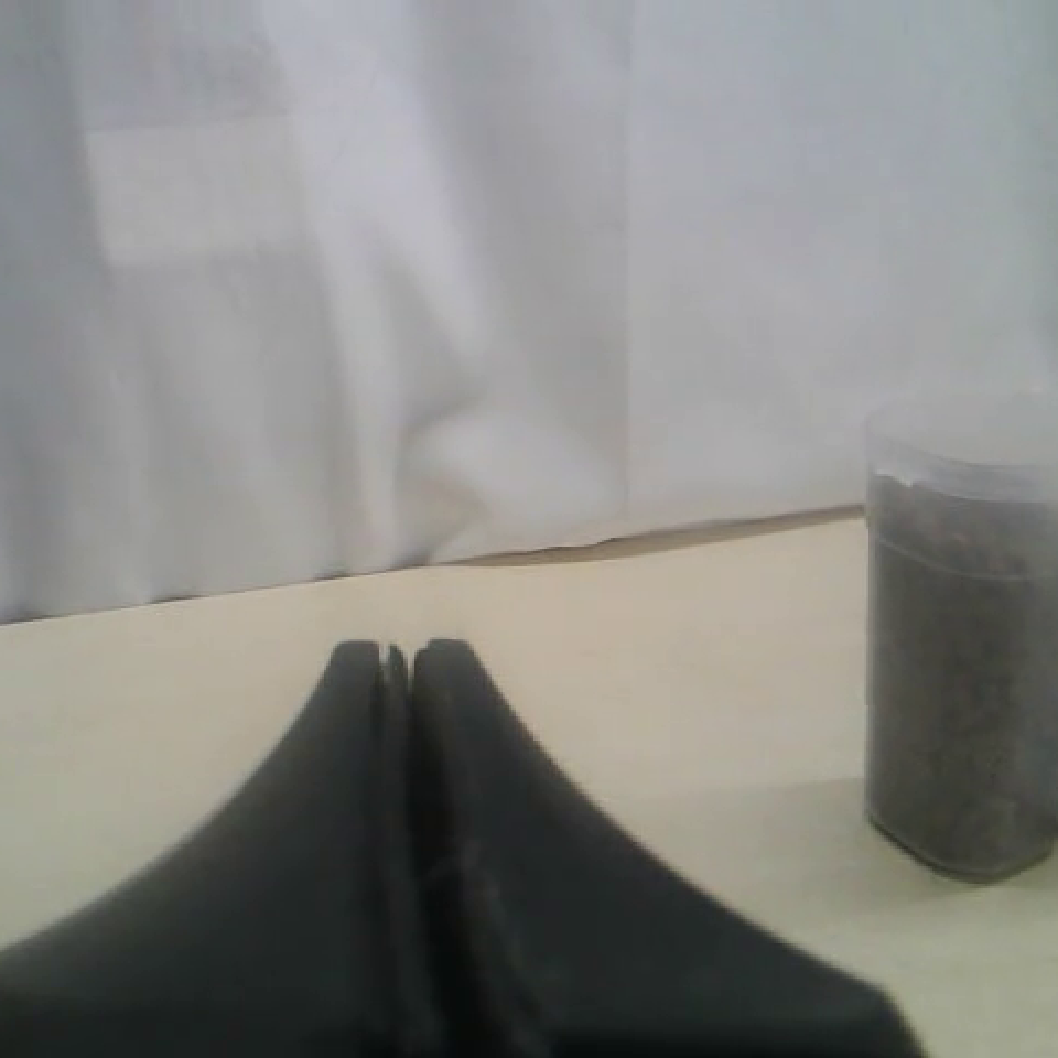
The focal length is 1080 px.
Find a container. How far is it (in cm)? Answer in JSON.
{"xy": [990, 494], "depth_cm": 37.8}
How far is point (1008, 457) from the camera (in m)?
0.382
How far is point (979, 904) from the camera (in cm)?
42.0
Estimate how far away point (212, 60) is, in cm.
61.4
